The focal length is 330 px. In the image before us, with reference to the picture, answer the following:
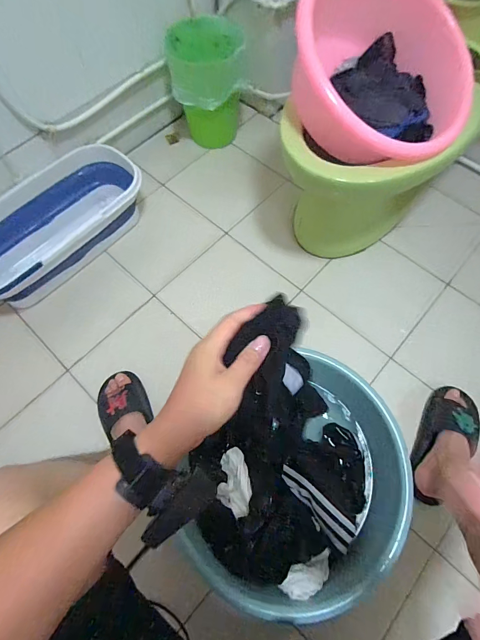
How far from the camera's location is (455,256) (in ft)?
3.378

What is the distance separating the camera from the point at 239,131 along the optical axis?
4.049 ft

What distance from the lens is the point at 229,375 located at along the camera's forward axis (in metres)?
0.311

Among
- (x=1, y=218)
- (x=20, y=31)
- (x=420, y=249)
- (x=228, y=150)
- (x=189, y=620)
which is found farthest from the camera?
(x=228, y=150)

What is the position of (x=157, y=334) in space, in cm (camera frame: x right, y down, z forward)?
(-22.8, 4.1, 92.5)

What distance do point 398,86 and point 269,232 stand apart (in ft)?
1.548

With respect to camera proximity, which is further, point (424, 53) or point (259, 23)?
point (259, 23)

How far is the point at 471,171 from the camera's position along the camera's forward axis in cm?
105.1

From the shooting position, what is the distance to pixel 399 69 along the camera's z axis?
2.447 ft

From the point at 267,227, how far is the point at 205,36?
58.0 centimetres

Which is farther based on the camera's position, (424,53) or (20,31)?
(20,31)

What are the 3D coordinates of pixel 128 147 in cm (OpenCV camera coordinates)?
(-37.3, -57.7, 111.6)

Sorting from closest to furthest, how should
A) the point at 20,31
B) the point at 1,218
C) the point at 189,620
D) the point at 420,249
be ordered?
the point at 189,620
the point at 20,31
the point at 1,218
the point at 420,249

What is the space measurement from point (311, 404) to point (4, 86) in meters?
1.055

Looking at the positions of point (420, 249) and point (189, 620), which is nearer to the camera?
point (189, 620)

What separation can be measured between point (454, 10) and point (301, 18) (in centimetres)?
35.5

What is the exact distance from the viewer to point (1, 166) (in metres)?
0.885

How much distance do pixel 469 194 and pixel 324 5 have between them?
28.43 inches

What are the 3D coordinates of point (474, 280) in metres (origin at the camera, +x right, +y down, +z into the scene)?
(0.690, -0.115, 0.985)

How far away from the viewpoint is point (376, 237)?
39.71 inches

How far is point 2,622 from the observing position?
0.738 ft

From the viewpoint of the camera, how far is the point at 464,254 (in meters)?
1.025

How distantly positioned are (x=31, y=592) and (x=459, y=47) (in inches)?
40.26
